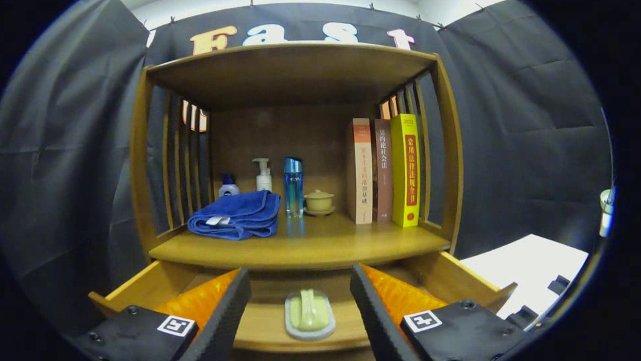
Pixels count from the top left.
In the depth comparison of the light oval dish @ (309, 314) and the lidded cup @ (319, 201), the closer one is the light oval dish.
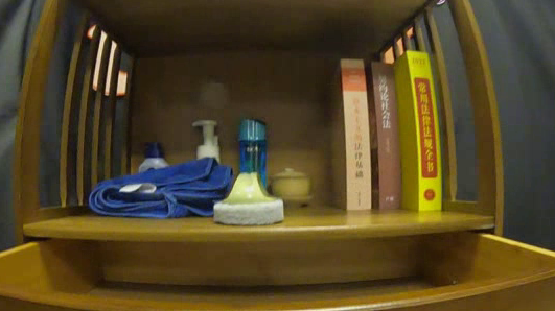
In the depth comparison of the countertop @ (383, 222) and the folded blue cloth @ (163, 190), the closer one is the countertop.
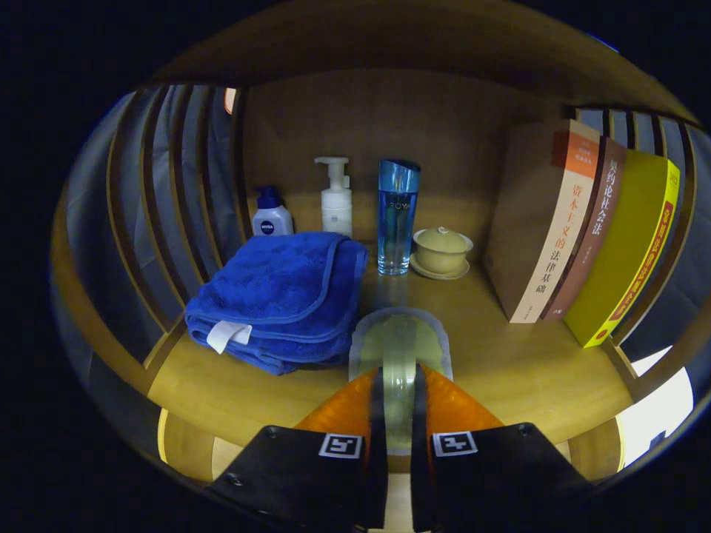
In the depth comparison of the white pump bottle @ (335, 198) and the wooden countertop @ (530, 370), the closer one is the wooden countertop.
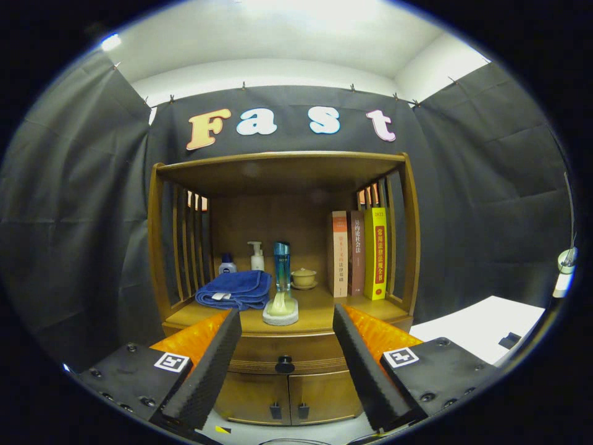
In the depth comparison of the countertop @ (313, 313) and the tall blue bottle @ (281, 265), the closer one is the countertop.
